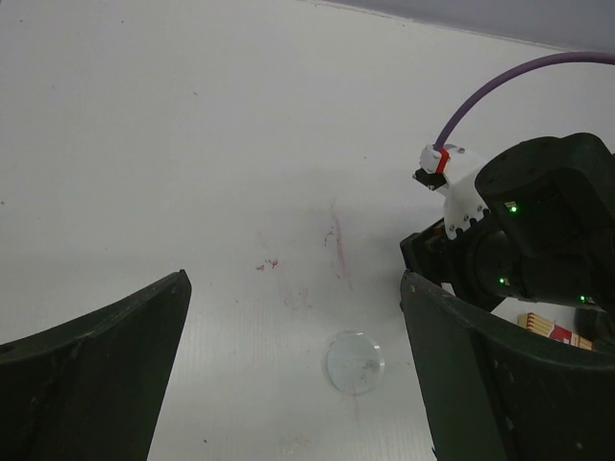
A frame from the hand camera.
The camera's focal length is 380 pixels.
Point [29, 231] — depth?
36.4cm
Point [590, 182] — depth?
21.1cm
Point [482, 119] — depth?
58.0cm
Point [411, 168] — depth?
50.9cm
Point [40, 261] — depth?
35.7cm
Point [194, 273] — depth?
38.8cm
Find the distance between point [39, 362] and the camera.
6.8cm
